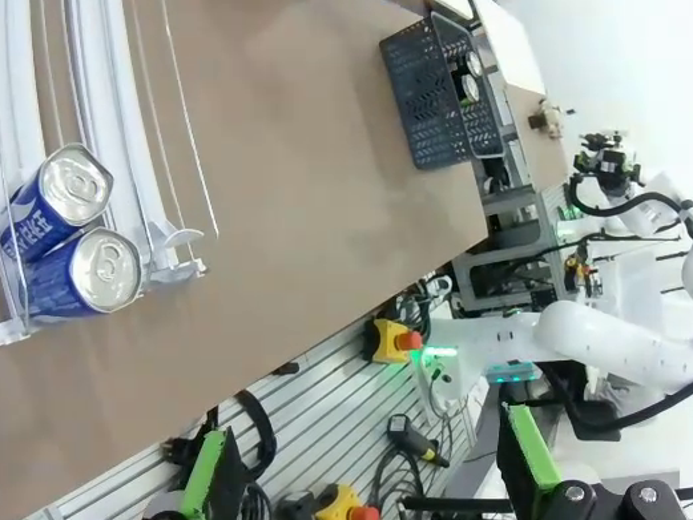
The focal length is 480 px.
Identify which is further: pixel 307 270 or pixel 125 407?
pixel 307 270

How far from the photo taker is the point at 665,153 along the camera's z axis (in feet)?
10.979

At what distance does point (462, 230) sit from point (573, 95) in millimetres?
3430

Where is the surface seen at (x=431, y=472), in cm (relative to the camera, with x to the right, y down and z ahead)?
(19.9, 49.7, 103.8)

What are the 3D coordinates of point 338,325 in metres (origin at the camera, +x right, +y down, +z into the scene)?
(-0.011, 0.091, 0.667)

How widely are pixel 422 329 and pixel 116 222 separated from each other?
78.2 centimetres

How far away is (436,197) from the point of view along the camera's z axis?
3.252ft

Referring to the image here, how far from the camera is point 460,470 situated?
3.775 feet

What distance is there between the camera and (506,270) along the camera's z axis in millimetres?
3092

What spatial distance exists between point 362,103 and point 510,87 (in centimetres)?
208.6

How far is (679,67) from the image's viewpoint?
3072 mm

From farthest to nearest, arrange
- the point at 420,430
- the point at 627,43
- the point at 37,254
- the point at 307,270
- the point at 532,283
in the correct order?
the point at 627,43 → the point at 532,283 → the point at 420,430 → the point at 307,270 → the point at 37,254

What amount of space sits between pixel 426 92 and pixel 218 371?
66.1 cm

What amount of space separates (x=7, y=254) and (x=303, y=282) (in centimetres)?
37.3

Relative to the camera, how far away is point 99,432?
14.58 inches

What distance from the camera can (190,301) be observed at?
1.574ft

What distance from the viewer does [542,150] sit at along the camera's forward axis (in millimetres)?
2871

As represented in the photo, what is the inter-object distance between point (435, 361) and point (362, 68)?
0.642 metres

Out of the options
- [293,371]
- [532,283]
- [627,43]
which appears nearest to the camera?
[293,371]

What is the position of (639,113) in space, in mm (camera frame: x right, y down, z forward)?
(2436, -1275, 3406)

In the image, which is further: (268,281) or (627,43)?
(627,43)

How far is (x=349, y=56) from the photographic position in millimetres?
813

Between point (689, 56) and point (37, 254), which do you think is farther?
point (689, 56)
